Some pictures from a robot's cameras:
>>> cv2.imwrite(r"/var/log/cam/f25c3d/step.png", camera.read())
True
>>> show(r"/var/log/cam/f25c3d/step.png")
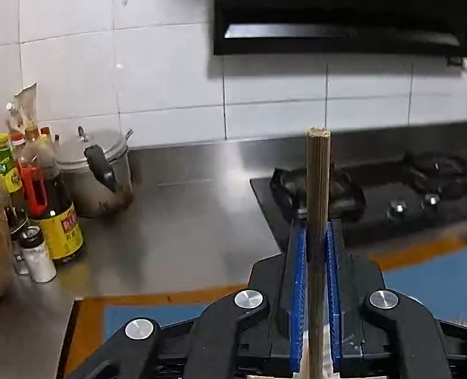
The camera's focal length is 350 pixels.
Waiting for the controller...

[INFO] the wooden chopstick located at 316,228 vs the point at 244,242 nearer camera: wooden chopstick located at 316,228
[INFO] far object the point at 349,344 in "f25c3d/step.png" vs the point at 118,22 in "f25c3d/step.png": point at 118,22 in "f25c3d/step.png"
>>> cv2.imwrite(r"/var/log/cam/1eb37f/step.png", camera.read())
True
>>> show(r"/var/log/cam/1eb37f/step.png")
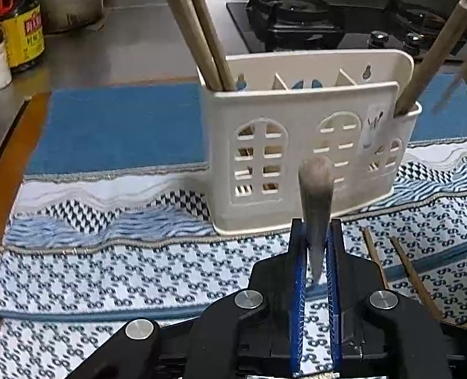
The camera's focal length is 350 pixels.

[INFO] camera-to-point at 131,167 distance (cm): 38.6
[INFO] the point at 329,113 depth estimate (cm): 24.5
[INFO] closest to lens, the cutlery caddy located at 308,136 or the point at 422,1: cutlery caddy located at 308,136
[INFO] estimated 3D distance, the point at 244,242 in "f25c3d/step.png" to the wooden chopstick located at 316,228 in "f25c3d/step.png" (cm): 68.9
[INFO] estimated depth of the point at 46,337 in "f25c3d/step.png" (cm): 53.0
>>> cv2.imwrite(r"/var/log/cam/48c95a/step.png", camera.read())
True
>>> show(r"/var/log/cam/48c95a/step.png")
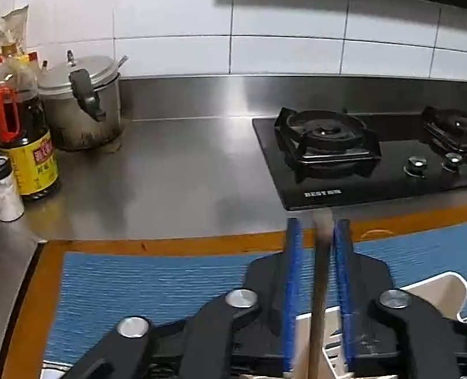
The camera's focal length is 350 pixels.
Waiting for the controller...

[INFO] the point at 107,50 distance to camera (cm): 88.7
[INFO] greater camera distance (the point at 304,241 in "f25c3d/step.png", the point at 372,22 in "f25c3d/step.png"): point at 372,22 in "f25c3d/step.png"
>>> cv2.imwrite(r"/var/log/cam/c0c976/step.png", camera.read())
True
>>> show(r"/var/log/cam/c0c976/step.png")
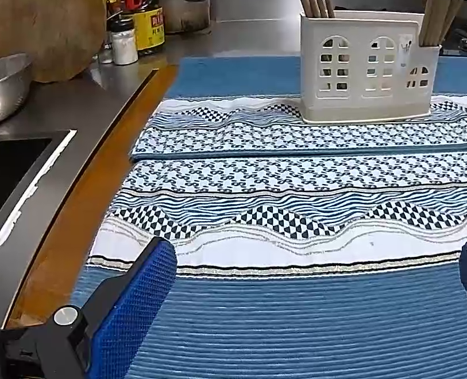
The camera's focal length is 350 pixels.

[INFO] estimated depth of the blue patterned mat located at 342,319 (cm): 23.7
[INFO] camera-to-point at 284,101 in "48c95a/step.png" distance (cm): 98.6
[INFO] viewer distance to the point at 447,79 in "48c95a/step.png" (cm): 98.1
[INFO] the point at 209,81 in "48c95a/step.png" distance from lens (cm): 94.0
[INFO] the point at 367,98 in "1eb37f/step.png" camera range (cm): 24.4
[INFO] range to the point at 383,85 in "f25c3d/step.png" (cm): 108.3
